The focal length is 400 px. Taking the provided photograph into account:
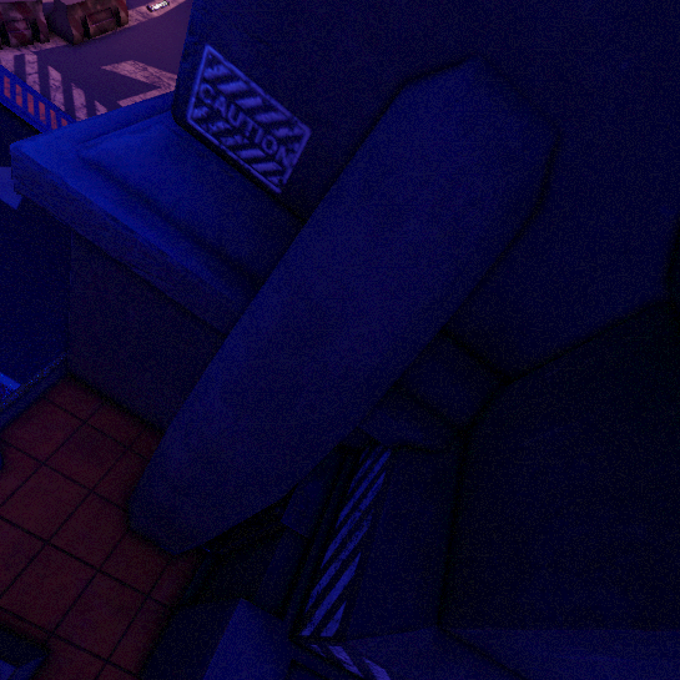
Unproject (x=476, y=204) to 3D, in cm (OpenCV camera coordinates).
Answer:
(85, -84, 247)

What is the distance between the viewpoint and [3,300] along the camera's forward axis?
6.35 metres

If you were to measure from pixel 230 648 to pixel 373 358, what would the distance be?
8.47ft

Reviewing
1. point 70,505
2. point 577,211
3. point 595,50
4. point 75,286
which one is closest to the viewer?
point 595,50

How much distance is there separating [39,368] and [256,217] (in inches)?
192

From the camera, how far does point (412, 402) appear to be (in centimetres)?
369

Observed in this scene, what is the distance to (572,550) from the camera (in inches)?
84.6

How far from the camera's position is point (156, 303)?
4160mm

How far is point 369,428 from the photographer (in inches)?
150

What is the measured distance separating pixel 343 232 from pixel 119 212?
1936 mm

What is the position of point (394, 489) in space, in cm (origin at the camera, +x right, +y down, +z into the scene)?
(48, 131, 345)

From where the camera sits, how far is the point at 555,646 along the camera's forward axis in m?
2.12

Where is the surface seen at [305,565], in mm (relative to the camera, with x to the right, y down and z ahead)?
(-322, 2117, 3727)

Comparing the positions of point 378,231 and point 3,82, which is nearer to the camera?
point 378,231

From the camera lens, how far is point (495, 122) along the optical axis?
7.83ft

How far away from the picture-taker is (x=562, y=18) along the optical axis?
6.79 feet

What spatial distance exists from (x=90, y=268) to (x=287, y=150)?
2.52m

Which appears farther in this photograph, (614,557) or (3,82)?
(3,82)

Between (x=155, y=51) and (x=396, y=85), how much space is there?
12702mm

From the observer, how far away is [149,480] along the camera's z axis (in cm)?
421

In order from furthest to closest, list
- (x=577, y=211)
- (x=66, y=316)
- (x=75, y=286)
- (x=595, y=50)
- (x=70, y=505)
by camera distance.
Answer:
(x=66, y=316) > (x=70, y=505) > (x=75, y=286) > (x=577, y=211) > (x=595, y=50)

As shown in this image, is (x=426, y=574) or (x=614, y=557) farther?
(x=426, y=574)

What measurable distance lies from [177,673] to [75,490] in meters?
2.95
